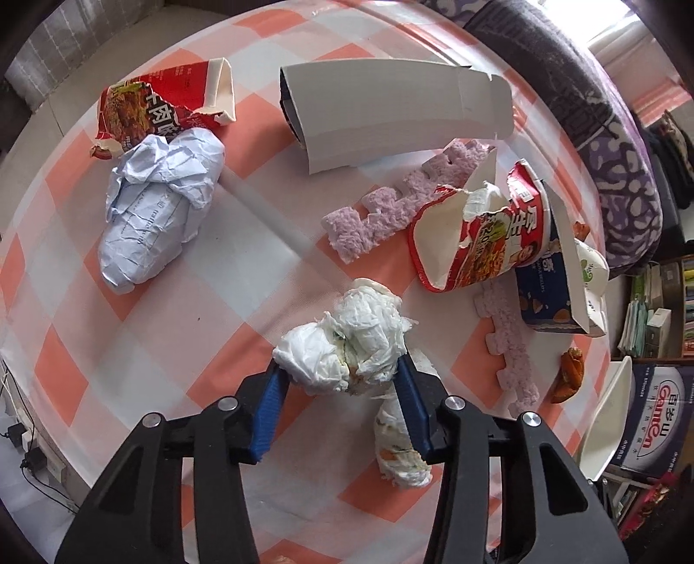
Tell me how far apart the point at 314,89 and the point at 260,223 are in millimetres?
77

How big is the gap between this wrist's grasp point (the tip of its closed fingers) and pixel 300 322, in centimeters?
2.8

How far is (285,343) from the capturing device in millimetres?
105

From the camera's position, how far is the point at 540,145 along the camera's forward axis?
0.19 m

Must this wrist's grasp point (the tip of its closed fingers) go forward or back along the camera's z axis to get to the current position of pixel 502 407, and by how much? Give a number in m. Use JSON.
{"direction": "forward", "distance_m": 0.030}

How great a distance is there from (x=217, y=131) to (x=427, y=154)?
0.14 meters

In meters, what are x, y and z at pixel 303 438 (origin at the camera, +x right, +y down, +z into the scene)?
(-0.022, 0.085, 0.132)

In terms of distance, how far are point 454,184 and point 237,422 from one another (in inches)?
6.97

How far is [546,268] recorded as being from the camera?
0.14m

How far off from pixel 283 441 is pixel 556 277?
0.19m

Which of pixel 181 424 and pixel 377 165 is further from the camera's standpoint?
pixel 377 165

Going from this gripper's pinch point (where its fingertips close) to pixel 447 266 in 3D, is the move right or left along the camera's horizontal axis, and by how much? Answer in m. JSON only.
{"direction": "right", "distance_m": 0.053}

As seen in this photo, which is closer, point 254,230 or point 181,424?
point 181,424

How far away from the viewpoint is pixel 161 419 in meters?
0.06

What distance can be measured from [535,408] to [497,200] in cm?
18.4

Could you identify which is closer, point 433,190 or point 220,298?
point 220,298

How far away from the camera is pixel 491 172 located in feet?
0.48

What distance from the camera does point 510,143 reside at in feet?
0.61

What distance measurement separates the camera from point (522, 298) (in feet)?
0.55

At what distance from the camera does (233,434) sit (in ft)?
0.21

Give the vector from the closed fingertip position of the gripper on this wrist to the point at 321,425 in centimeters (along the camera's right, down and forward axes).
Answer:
(-1.1, 4.2, 0.4)

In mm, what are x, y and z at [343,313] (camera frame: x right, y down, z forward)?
(1, 11, 111)

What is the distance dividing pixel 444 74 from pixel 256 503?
0.953 feet

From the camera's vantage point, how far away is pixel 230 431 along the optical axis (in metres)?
0.07

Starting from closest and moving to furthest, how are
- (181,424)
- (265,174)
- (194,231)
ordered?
1. (181,424)
2. (194,231)
3. (265,174)

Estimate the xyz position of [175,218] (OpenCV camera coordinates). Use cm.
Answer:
(-7.7, -3.2, 10.3)

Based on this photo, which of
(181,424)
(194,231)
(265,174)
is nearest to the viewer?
(181,424)
